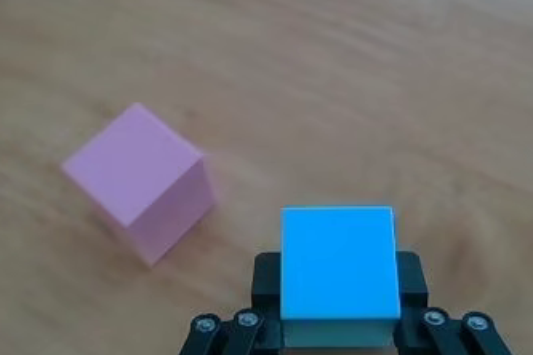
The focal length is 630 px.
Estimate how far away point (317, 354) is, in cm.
18.1
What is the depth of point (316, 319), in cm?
14.9
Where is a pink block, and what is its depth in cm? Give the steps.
Location: (140, 173)
Opposite edges: (102, 131), (190, 226)
Span in the image = sqrt((190 - 102)^2 + (226 - 131)^2) = 129 px
Actual span: about 4.0 cm
Depth = focal length * actual span / span in the image = 630 * 4.0 / 129 = 19.5 cm
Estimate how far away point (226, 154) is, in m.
0.219
